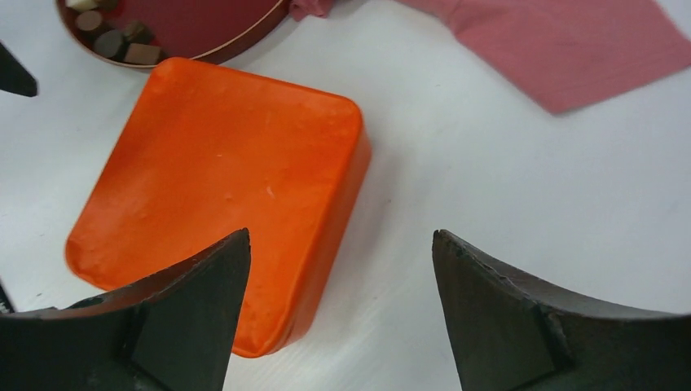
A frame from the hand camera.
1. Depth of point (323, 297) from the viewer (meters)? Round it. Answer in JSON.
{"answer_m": 0.28}
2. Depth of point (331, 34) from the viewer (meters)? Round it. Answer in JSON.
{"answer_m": 0.34}
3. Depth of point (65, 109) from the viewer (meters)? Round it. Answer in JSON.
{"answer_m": 0.37}
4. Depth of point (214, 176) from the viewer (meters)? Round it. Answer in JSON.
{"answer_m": 0.25}
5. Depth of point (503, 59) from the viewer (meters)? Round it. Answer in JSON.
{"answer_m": 0.29}
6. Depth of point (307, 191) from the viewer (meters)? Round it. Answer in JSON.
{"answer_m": 0.24}
